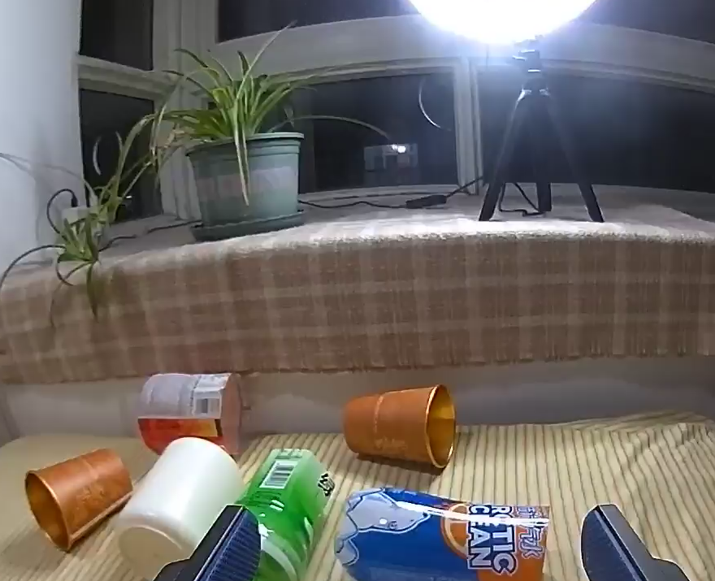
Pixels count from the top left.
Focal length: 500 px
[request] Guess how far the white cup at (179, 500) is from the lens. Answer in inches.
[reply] 11.6 in
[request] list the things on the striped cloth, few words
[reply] two copper-coloured cups, white container, green container, blue-and-orange container, clear container with red and white label
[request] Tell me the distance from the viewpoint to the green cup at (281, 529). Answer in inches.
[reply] 10.8 in
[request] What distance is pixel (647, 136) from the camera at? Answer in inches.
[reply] 43.1 in
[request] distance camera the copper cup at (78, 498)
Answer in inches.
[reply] 13.0 in
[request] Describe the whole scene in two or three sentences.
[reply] Several cups and containers lie on their sides on a striped yellowish cloth, with two dark gripper fingers at the bottom edge. Behind them is a ledge draped in a plaid blanket, holding a potted plant and a bright lamp on a black tripod. The windows behind are dark.
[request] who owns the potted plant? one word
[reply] Unknown
